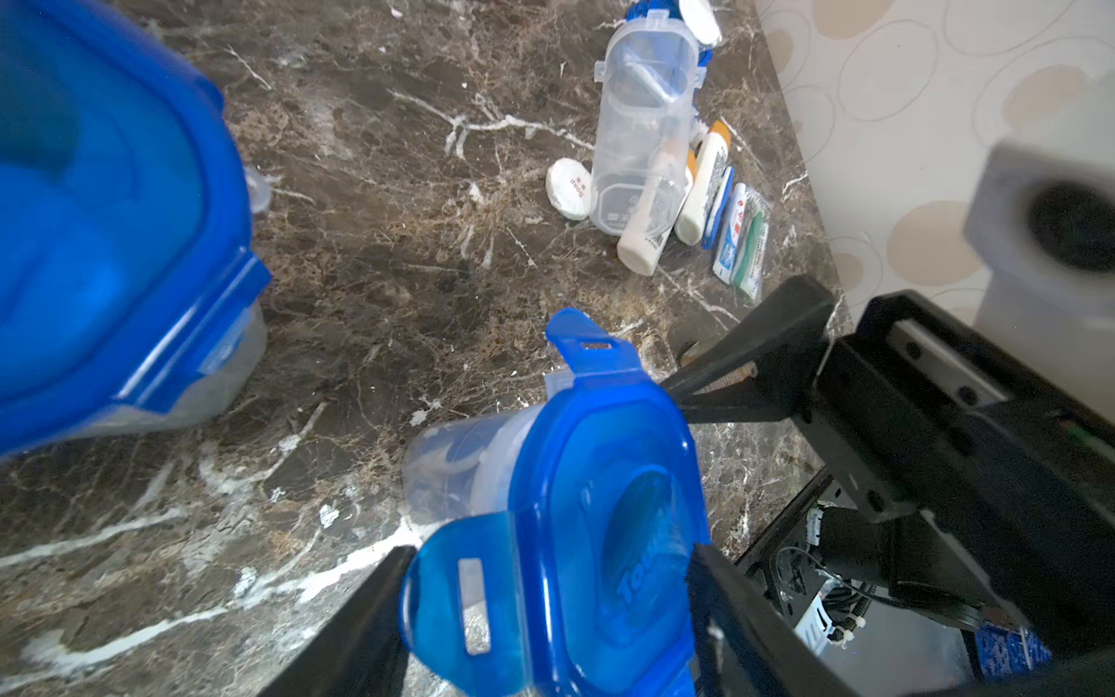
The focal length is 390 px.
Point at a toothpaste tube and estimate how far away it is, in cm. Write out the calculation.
Location: (737, 204)
Endpoints: (722, 281), (742, 183)
Size in pixels = √((742 - 722)² + (281 - 183)²) = 100 px
Real size ≈ 10.5 cm
Depth = focal length · real size / size in pixels = 390 · 10.5 / 100 = 41.0 cm
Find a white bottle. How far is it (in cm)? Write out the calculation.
Location: (698, 204)
Endpoints: (686, 244), (725, 124)
Size in pixels = √((725 - 686)² + (244 - 124)²) = 126 px
Real size ≈ 12.5 cm
Depth = focal length · real size / size in pixels = 390 · 12.5 / 126 = 38.7 cm
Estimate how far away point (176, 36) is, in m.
0.20
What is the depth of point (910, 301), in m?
0.14
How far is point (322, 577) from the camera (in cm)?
19.5
